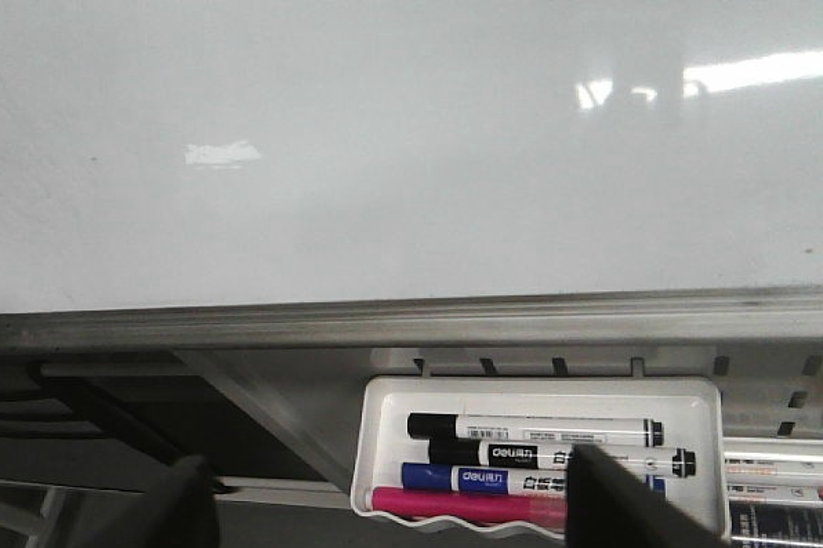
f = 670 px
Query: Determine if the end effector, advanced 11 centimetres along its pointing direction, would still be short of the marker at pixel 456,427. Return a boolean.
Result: true
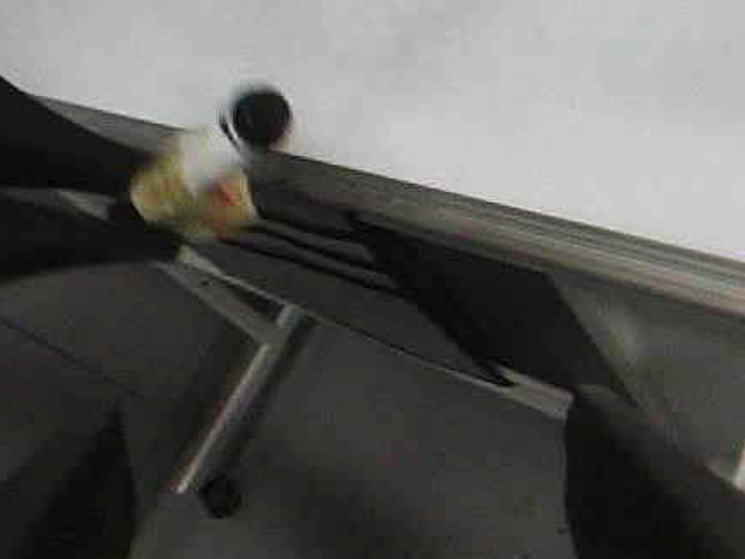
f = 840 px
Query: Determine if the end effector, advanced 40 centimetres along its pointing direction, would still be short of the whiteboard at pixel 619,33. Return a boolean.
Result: false
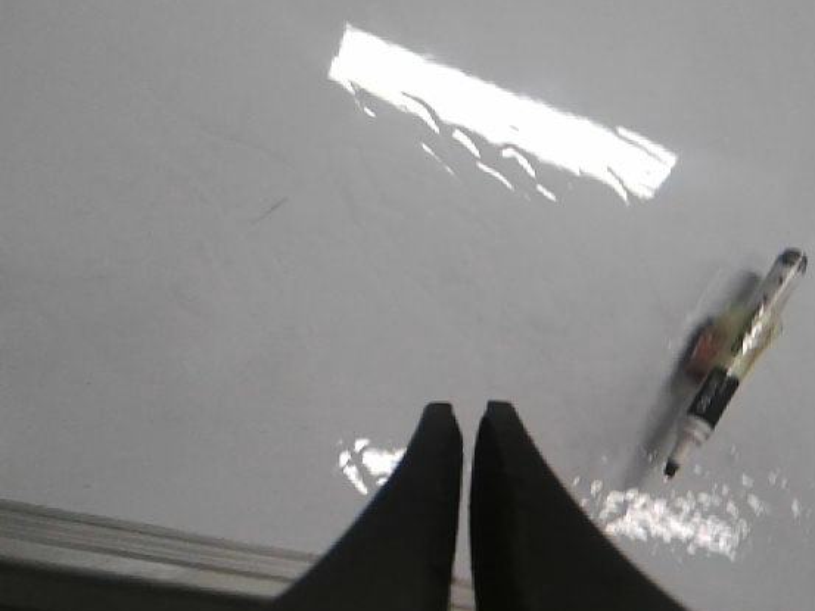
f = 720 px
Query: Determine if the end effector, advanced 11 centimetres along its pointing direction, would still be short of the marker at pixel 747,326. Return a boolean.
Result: true
